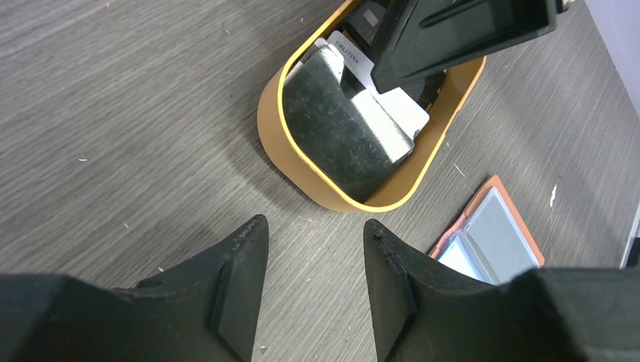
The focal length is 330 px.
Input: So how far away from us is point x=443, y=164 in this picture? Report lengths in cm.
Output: 26.8 centimeters
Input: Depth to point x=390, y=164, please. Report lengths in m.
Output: 0.210 meters
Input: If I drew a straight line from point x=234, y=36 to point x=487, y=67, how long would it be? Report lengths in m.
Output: 0.246 meters
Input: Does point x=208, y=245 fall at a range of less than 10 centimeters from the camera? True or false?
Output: false
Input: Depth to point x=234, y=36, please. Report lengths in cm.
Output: 19.3 centimeters
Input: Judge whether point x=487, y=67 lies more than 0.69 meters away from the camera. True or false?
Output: false
